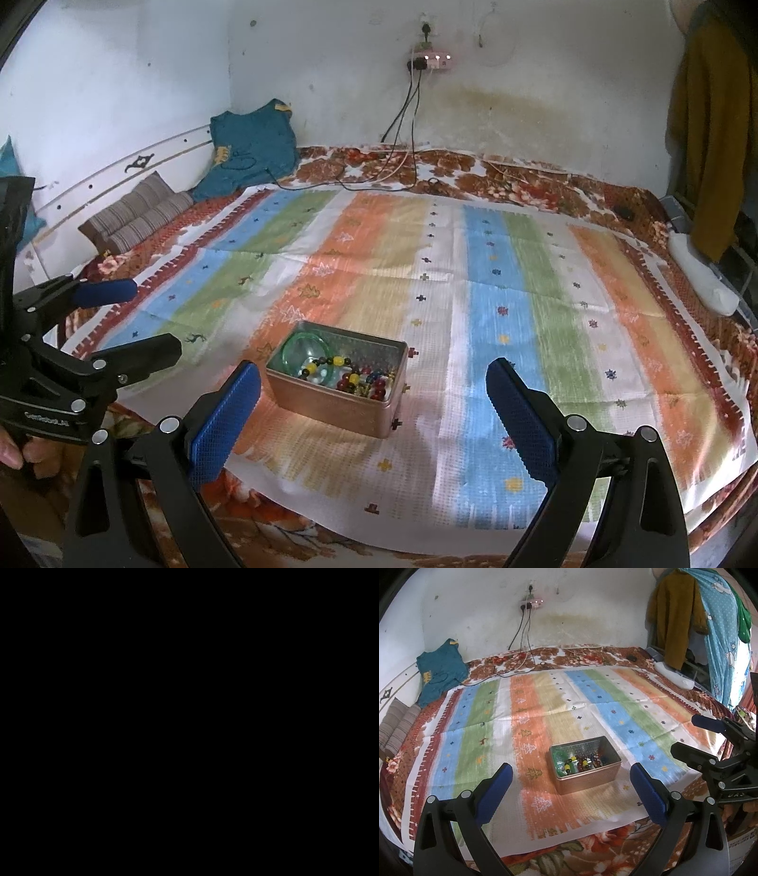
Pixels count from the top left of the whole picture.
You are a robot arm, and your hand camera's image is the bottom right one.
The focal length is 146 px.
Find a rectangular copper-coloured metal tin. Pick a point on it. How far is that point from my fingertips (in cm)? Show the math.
Where the fingertips would meet: pixel (570, 762), depth: about 13.1 cm
Rectangular copper-coloured metal tin: pixel (587, 779), depth: about 28.1 cm
Forward = object depth - fingertip depth = 28.1 - 13.1 = 15.0 cm
Right of the fingertips: about 3.4 cm
Down from the fingertips: about 7.7 cm
Distance = sqrt(forward^2 + right^2 + down^2) = sqrt(15.0^2 + 3.4^2 + 7.7^2) = 17.2 cm
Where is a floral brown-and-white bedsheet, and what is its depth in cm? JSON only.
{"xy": [583, 656], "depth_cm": 101.9}
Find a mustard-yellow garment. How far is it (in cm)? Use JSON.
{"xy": [675, 620], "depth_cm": 72.7}
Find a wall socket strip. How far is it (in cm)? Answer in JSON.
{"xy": [534, 604], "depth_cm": 75.2}
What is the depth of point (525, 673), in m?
0.792
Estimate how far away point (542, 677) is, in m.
0.745
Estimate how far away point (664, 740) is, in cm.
43.6
